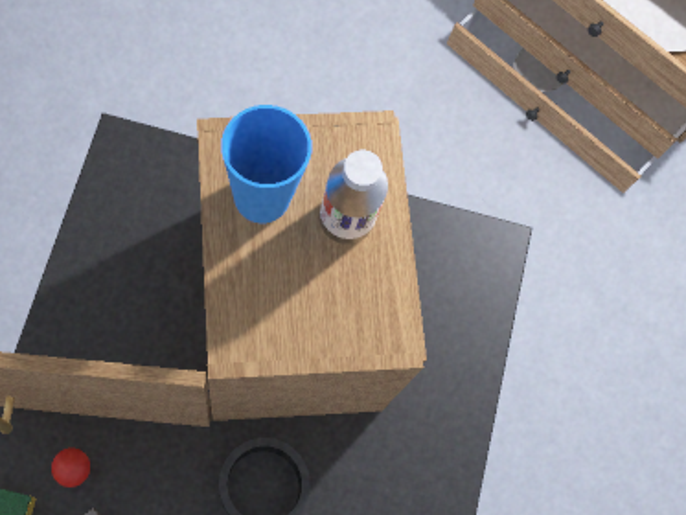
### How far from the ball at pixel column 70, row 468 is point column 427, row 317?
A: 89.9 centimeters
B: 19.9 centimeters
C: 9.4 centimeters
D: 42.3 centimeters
D: 42.3 centimeters

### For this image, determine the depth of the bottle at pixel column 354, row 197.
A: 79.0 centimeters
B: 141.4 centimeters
A: 79.0 centimeters

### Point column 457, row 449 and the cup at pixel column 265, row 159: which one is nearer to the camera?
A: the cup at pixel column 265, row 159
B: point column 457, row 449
A: the cup at pixel column 265, row 159

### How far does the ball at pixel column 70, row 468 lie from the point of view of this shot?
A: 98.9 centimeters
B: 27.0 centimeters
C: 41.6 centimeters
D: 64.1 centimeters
A: 98.9 centimeters

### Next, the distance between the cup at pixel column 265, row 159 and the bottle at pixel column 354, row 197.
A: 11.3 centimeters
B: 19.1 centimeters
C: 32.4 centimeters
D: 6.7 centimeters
A: 11.3 centimeters

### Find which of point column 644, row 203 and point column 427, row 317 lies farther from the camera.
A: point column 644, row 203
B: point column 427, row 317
A: point column 644, row 203

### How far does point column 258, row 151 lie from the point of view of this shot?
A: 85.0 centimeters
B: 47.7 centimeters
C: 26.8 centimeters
A: 85.0 centimeters

